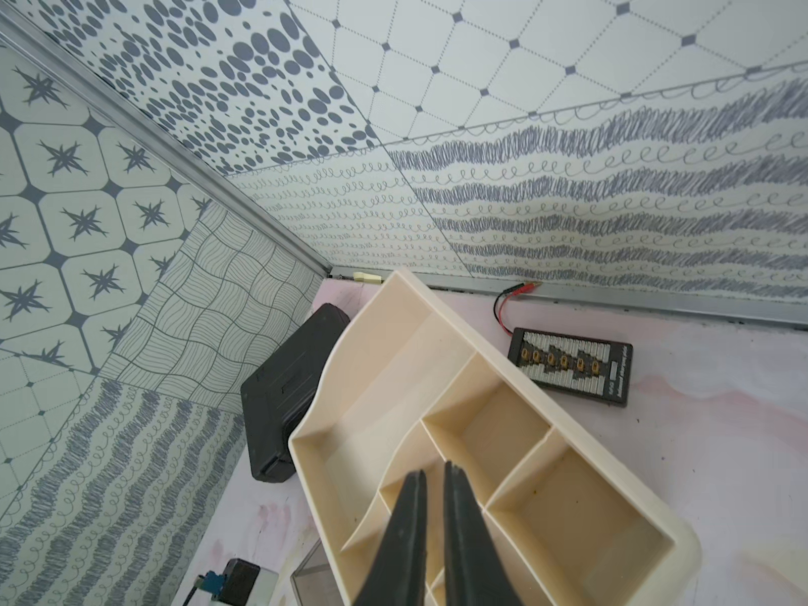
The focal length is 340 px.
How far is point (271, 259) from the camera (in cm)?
71.7
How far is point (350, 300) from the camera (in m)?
0.690
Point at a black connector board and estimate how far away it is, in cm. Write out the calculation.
Position in the image: (574, 364)
Endpoints: (565, 391), (573, 336)
Apparent size = sqrt((573 - 565)**2 + (391 - 336)**2) = 56 px
Real size ~ 6.5 cm
Depth = focal length * real size / apparent size = 340 * 6.5 / 56 = 39.5 cm
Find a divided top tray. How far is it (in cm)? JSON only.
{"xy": [375, 407], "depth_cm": 25.8}
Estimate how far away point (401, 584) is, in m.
0.060
